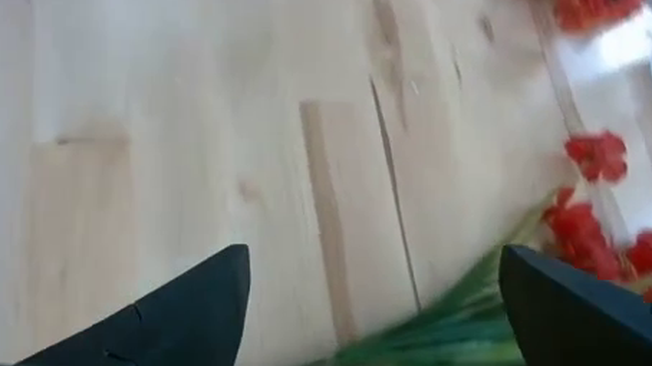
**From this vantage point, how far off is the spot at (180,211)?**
~0.23 metres.

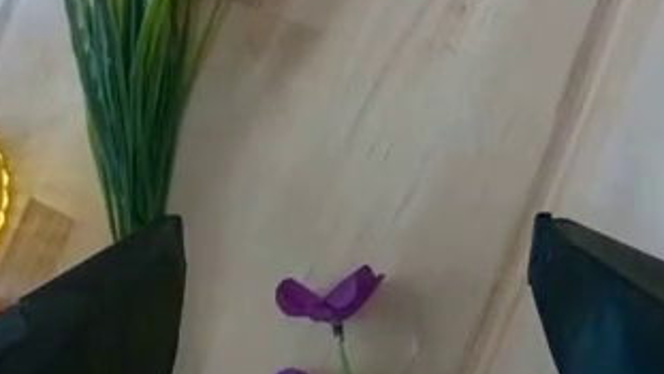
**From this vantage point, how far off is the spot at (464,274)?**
~0.22 metres.

